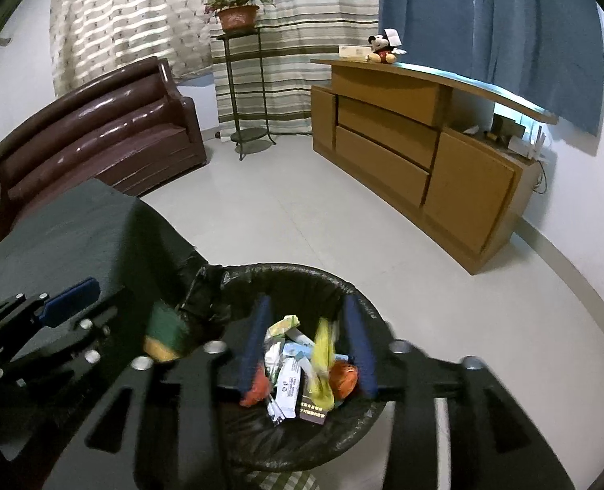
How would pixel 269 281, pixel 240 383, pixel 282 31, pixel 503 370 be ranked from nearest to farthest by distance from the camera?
pixel 240 383
pixel 269 281
pixel 503 370
pixel 282 31

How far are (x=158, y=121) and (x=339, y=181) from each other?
4.823ft

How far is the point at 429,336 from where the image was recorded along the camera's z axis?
0.67 meters

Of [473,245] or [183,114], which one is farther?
[183,114]

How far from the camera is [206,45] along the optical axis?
56.76 inches

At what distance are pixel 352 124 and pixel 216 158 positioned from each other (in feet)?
3.50

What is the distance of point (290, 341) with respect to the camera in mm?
314

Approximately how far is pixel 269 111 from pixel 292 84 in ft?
0.93

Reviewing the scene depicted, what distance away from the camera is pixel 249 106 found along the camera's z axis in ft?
5.56

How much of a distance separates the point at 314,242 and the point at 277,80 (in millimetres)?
1353

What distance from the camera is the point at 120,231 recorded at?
221 millimetres

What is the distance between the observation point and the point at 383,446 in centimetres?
44.4

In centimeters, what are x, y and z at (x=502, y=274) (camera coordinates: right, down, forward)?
(84.7, 13.1, 79.5)

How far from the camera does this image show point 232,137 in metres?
1.67

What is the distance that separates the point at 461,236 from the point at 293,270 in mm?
788

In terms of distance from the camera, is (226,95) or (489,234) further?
(226,95)

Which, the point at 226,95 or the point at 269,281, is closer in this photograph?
the point at 269,281

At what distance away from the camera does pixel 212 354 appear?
0.07 metres

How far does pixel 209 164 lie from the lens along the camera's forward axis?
65.06 inches

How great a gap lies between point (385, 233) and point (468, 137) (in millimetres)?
539

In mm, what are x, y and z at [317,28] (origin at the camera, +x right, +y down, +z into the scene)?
(91, -1501, 1232)

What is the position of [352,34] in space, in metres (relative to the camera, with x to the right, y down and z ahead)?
(0.335, -1.446, 1.222)

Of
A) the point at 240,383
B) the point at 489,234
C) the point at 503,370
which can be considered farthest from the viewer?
the point at 489,234
